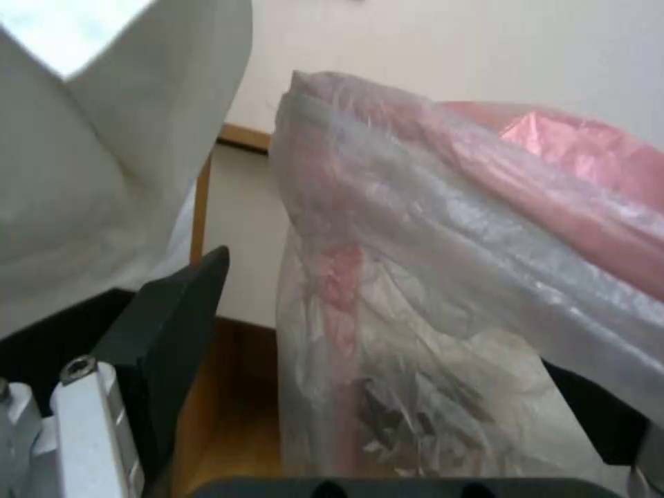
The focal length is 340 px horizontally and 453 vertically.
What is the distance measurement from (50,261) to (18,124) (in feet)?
0.220

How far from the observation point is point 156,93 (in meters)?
0.206

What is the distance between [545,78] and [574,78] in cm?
5.9

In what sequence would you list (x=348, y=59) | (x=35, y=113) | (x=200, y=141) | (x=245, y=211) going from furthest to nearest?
(x=348, y=59), (x=245, y=211), (x=200, y=141), (x=35, y=113)

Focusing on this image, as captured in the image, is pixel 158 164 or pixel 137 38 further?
pixel 158 164

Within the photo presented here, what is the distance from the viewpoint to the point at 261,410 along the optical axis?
25.62 inches

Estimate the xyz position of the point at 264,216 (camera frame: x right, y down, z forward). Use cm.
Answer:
(-7.5, -2.7, 37.8)

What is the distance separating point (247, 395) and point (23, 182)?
55.9cm

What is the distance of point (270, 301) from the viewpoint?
0.396 metres

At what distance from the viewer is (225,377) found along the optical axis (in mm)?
592

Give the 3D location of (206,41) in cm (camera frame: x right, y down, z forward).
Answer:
(-7.0, -8.7, 19.0)

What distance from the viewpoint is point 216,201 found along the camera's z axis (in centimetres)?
37.7

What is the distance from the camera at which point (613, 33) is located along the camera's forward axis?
664 mm

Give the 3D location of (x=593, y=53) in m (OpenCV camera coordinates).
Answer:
(0.523, -0.290, 0.669)

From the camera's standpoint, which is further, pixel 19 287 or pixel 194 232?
pixel 194 232

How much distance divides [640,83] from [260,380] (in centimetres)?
89.9

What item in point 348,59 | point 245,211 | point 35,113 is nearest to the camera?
point 35,113

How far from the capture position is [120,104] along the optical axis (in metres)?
0.203

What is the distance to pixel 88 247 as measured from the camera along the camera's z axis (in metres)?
0.226

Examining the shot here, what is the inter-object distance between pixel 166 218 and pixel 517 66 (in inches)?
27.41

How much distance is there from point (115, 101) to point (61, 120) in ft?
0.094

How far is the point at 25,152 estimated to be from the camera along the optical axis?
172 mm

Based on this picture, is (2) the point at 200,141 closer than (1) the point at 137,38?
No
